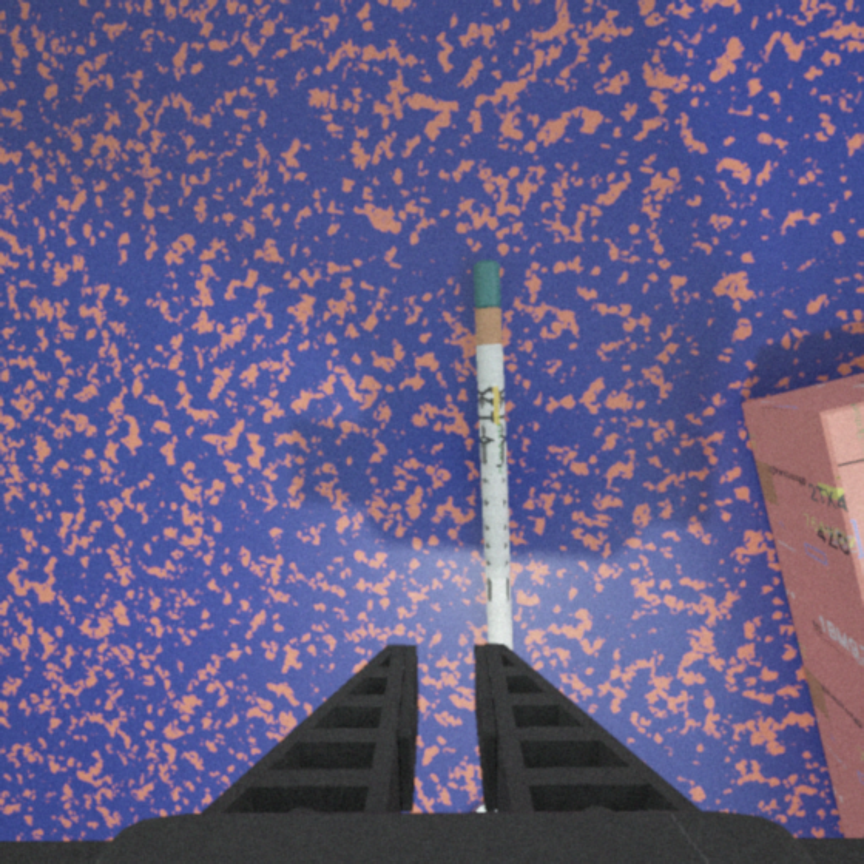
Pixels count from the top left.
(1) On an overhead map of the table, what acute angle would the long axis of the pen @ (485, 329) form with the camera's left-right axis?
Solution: 87 degrees.
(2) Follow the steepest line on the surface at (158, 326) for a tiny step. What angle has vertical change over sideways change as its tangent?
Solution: 0 degrees.
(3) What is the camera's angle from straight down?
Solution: 10 degrees.
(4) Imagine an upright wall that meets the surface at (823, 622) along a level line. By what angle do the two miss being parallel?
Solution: 0 degrees.
